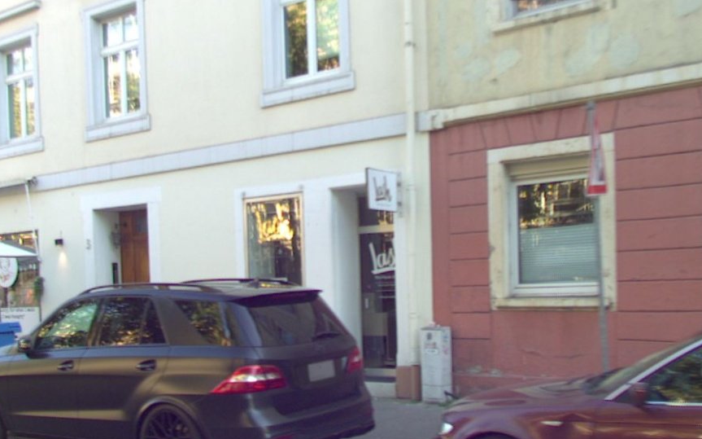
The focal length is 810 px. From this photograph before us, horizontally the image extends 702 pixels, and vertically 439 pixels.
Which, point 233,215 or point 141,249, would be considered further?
point 141,249

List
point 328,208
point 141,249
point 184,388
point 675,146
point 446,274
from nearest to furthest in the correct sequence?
point 184,388 → point 675,146 → point 446,274 → point 328,208 → point 141,249

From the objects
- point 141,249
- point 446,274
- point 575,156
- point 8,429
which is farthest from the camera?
point 141,249

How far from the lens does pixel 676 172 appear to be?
899 centimetres

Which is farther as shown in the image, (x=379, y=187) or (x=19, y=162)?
(x=19, y=162)

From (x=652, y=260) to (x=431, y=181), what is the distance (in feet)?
9.40

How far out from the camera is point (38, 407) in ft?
24.6

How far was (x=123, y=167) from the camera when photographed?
1354 cm

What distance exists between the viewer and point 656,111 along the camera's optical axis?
9145mm

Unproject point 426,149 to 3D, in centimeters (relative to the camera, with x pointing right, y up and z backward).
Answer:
(95, 86, -1070)

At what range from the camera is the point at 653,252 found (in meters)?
9.07

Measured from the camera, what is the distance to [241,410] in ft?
19.9

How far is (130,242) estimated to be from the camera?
14318 millimetres

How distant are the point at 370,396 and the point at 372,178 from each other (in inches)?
167

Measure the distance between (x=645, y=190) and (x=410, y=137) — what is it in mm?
2951

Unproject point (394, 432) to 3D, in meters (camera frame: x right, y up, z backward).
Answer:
(0.46, -2.20, -8.54)

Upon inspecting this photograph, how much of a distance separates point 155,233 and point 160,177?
892mm

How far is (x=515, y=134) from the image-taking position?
394 inches

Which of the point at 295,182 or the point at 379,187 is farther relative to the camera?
the point at 295,182

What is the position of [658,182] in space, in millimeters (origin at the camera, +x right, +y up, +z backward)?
(3261, 367, -9095)

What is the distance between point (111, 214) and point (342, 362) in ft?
28.2

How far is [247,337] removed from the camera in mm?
6208

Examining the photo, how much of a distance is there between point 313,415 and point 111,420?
6.25 ft
